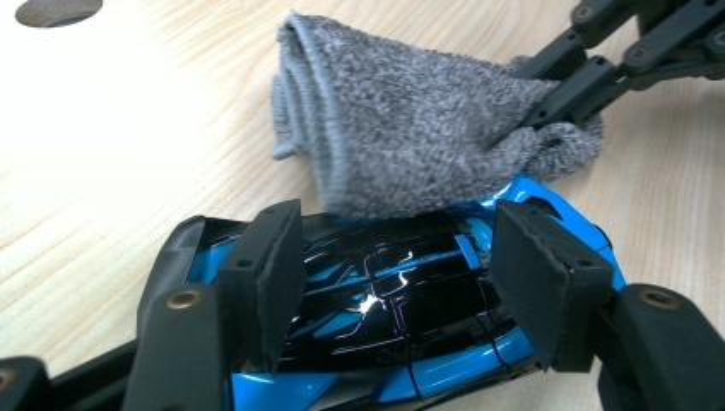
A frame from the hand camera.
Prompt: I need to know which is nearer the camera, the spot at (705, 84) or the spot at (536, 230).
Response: The spot at (536, 230)

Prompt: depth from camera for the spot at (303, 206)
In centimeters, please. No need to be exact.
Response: Roughly 16 cm

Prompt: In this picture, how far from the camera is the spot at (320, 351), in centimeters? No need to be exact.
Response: Roughly 8 cm

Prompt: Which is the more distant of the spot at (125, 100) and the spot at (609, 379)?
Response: The spot at (125, 100)

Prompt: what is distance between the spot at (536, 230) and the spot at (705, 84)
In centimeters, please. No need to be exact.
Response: Roughly 24 cm

